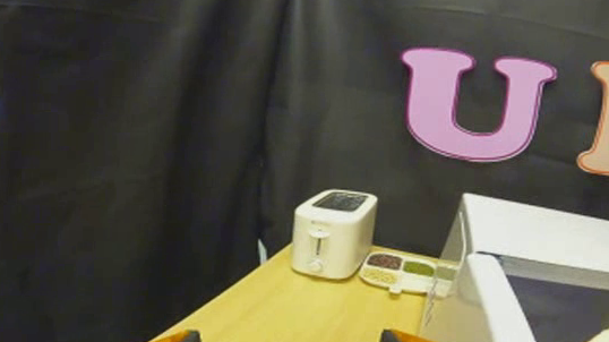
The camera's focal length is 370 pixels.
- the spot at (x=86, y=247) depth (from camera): 52.0 cm
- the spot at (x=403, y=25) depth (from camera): 71.4 cm
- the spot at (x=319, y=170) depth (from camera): 84.2 cm
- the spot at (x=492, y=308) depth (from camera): 22.3 cm
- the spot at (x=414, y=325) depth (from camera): 50.6 cm
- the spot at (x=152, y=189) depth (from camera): 61.1 cm
